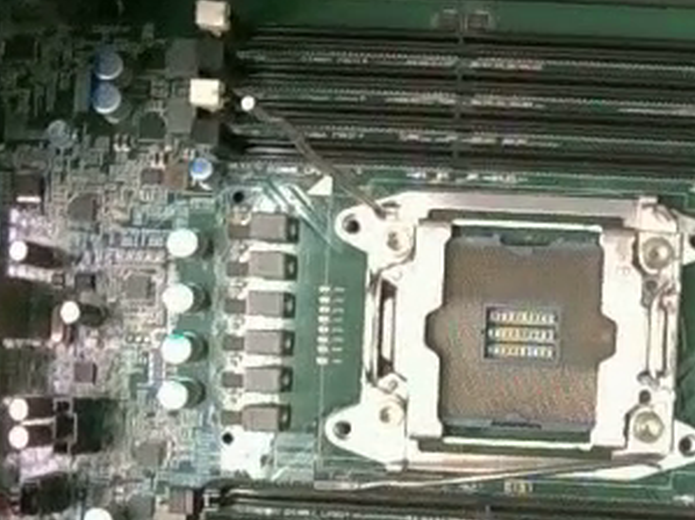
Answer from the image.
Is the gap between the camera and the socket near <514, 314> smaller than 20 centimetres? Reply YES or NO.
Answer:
NO
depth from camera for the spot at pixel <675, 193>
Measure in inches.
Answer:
Roughly 10 inches
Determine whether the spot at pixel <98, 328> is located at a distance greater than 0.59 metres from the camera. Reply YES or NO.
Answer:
NO
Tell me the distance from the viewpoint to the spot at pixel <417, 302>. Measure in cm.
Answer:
Roughly 25 centimetres
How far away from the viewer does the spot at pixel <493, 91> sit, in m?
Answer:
Roughly 0.25 metres
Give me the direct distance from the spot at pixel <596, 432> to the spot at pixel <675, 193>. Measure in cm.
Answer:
Roughly 7 centimetres
